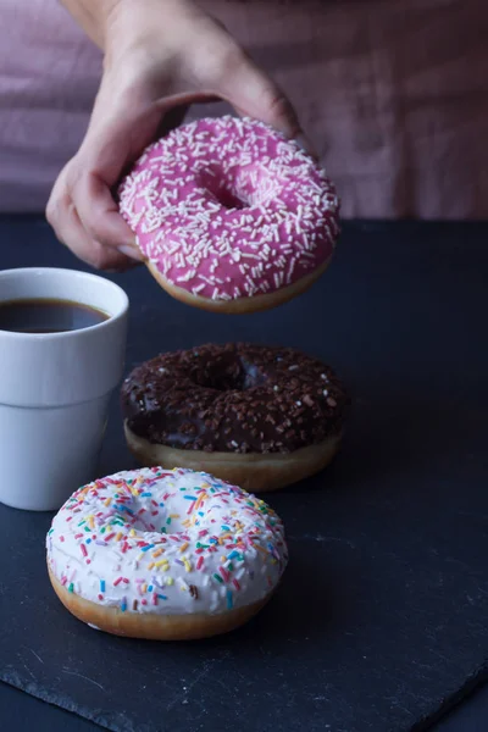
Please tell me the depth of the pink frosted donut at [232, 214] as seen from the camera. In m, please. 0.698 m
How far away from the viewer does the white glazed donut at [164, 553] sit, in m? 0.602 m
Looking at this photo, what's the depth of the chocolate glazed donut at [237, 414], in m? 0.690 m
